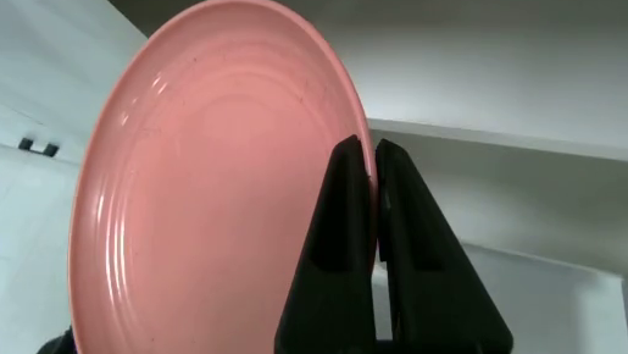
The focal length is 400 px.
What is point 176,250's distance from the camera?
0.609 ft

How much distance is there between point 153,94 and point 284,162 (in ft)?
0.271

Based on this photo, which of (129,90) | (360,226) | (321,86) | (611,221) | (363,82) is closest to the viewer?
(360,226)

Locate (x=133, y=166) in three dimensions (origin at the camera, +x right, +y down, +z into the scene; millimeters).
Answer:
(-88, -5, 201)

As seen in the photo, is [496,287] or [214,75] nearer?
[214,75]

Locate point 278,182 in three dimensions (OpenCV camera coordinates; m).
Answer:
(-0.013, 0.002, 0.153)

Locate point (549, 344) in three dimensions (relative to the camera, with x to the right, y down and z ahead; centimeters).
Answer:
(29.5, 21.1, 48.3)

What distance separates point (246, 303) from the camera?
158 millimetres

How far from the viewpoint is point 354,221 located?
0.300 feet

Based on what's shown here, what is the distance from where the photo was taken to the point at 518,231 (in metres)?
0.426

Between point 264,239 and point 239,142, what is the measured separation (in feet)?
0.135

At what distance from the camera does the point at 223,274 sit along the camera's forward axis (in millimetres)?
168

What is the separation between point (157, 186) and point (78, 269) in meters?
0.056

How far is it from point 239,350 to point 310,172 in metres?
0.074

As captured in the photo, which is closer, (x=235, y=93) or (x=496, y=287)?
(x=235, y=93)

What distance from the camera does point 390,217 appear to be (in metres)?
0.093

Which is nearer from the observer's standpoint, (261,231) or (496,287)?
(261,231)

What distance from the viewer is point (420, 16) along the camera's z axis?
0.264m

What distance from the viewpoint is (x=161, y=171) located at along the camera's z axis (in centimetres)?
19.3

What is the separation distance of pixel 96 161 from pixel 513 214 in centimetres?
40.6

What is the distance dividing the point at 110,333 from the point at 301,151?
13.0 centimetres

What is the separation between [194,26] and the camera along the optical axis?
0.168 m

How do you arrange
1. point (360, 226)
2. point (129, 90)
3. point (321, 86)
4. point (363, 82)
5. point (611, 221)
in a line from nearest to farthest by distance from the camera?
point (360, 226)
point (321, 86)
point (129, 90)
point (363, 82)
point (611, 221)
